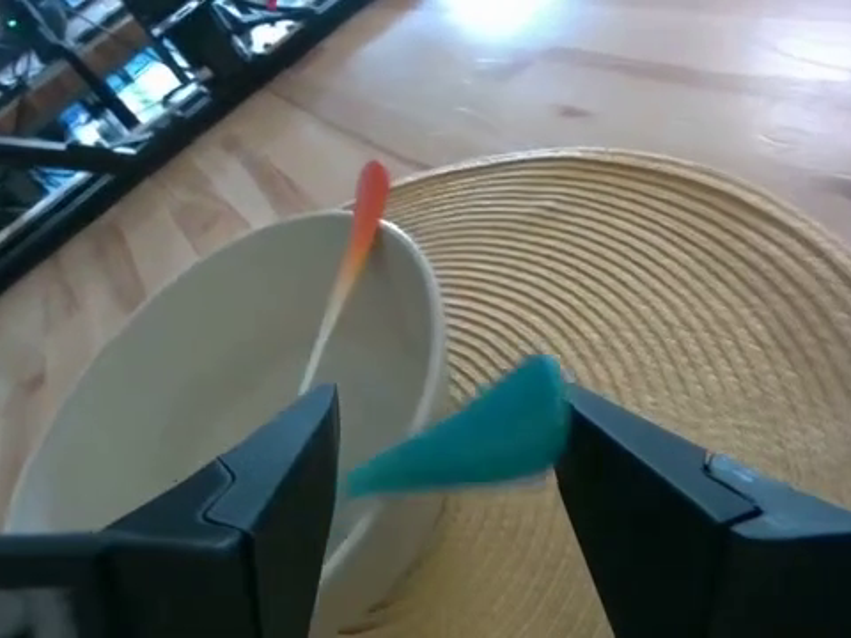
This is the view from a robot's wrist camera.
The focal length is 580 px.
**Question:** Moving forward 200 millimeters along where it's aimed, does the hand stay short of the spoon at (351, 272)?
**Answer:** No.

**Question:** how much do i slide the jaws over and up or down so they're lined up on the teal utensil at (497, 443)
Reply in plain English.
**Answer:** 6 millimeters right and 1 millimeter down to line up with the teal utensil at (497, 443).

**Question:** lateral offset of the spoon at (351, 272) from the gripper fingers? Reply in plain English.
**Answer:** For the spoon at (351, 272): 29 millimeters left.

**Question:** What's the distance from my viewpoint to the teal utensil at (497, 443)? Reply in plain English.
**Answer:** It's 102 millimeters away.

